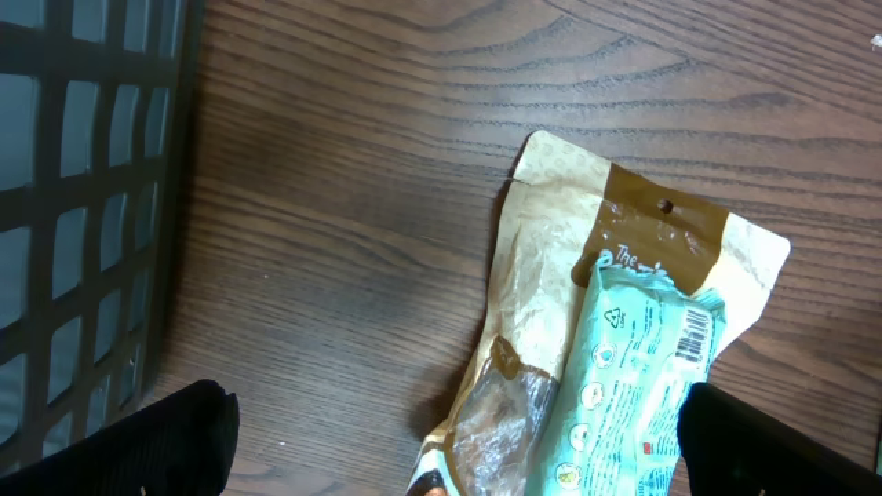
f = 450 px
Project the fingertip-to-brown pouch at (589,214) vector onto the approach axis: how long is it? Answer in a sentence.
For the fingertips to be even with the brown pouch at (589,214), the arm must advance 5.0 inches.

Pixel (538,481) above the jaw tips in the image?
No.

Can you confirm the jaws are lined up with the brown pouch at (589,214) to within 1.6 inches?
No

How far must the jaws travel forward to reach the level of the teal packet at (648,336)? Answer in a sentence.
The approach depth from the fingertips to the teal packet at (648,336) is about 3.7 inches.

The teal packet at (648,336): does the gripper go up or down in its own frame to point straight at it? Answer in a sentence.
For pointing at the teal packet at (648,336), the required vertical shift in the gripper's frame is down.

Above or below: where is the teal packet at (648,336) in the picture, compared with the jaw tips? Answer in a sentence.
The teal packet at (648,336) appears above the jaw tips in the picture.

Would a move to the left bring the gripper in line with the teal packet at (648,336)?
No

